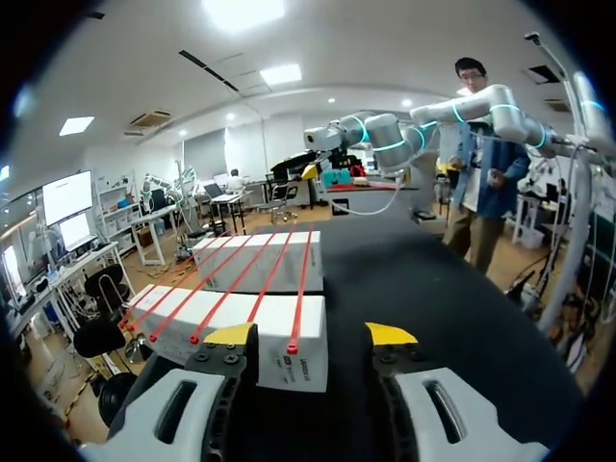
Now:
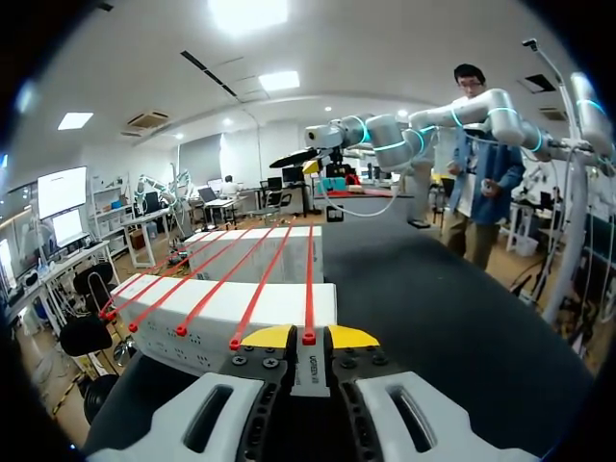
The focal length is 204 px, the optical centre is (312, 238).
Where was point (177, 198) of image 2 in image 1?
[183, 195]
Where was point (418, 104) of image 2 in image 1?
[422, 93]
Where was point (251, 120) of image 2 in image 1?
[255, 114]
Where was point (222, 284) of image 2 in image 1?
[228, 295]
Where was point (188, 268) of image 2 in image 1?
[196, 263]
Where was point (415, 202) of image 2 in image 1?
[420, 194]
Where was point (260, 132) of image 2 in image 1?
[264, 125]
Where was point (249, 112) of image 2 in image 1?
[252, 106]
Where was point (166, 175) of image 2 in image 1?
[171, 172]
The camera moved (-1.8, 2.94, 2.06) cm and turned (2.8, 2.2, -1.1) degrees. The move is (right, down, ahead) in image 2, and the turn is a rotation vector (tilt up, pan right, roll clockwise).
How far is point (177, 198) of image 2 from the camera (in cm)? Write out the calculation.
Match in image 1: (183, 195)
Lens distortion: too large to triangulate
Depth ~ 242.0 cm
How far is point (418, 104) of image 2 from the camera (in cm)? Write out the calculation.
Match in image 1: (422, 93)
Lens distortion: too large to triangulate
Depth ~ 308.4 cm
